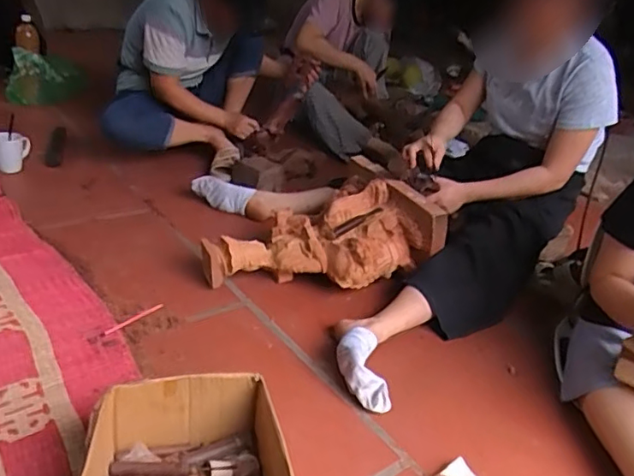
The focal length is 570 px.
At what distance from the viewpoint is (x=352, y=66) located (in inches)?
80.69

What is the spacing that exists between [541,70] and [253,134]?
84.4 cm

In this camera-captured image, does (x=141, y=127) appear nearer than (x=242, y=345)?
No

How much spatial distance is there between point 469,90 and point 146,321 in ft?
3.208

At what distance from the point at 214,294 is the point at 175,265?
0.132m

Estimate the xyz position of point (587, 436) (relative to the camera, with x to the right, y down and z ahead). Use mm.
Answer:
(477, 350, 1015)

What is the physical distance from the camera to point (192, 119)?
173.2 centimetres

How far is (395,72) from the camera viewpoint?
2.649 meters

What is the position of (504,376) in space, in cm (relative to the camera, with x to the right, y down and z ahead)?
(37.2, 27.4, 114.0)

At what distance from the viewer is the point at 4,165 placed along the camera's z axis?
1600 mm

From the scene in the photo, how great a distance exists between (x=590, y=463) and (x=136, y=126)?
1.342m

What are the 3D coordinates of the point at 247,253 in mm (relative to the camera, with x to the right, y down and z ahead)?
(-152, 35, 1258)

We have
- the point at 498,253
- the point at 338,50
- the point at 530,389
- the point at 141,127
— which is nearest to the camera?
the point at 530,389

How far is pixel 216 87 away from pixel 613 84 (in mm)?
1131

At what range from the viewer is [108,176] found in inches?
65.66

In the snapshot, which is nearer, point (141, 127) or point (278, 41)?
point (141, 127)

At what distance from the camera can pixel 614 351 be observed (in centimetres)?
99.8

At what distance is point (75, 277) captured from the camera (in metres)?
1.239

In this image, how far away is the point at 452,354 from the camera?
3.891ft

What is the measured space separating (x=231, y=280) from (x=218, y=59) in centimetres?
77.1

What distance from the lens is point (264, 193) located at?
159.7 cm

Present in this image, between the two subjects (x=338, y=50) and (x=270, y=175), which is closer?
(x=270, y=175)

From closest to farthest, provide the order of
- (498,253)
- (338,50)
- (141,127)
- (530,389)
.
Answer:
1. (530,389)
2. (498,253)
3. (141,127)
4. (338,50)
